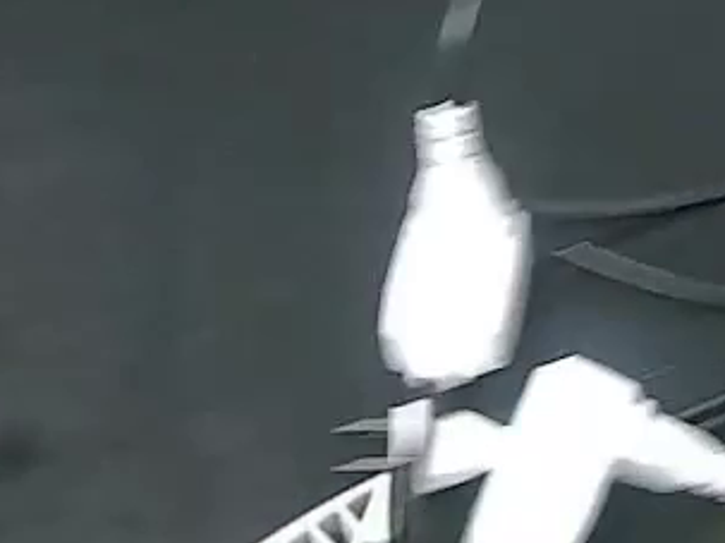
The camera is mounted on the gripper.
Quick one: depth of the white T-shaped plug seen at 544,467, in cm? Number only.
26
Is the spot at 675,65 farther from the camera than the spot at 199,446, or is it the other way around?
spot at 675,65
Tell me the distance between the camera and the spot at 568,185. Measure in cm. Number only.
35
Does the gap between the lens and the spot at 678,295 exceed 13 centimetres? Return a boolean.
true
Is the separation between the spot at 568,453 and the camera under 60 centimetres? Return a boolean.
true
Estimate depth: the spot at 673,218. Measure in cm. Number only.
33
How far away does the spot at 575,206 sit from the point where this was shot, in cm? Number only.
34
